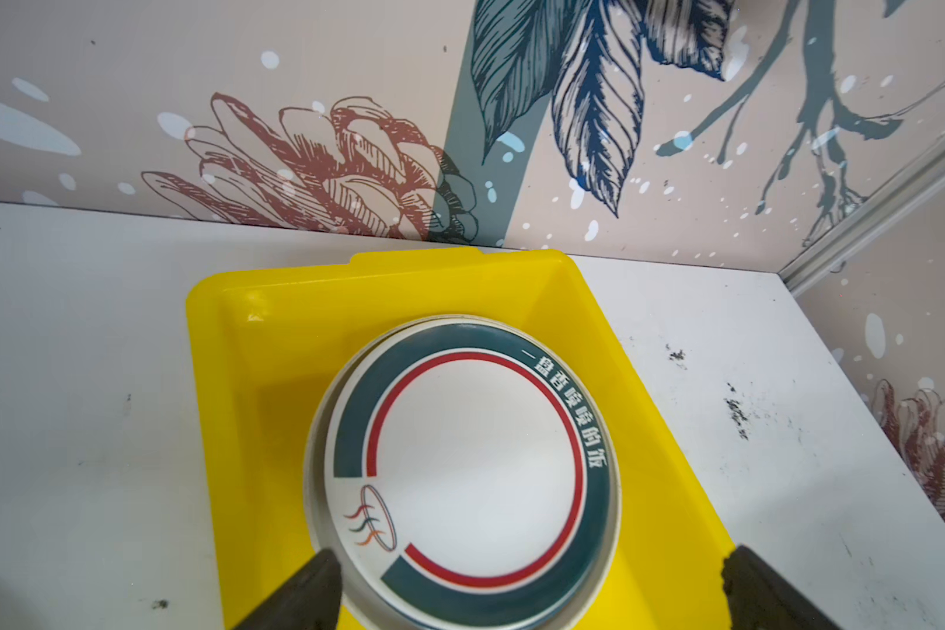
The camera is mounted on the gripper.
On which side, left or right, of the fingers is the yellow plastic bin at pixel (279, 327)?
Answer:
Left.
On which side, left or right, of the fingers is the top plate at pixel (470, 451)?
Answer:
Left.
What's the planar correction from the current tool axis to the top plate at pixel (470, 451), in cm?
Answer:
3.7 cm to the left, 8.3 cm down.
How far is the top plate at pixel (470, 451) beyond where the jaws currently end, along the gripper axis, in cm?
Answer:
13.5 cm.
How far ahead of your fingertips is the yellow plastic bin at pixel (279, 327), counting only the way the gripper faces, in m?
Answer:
0.152 m.
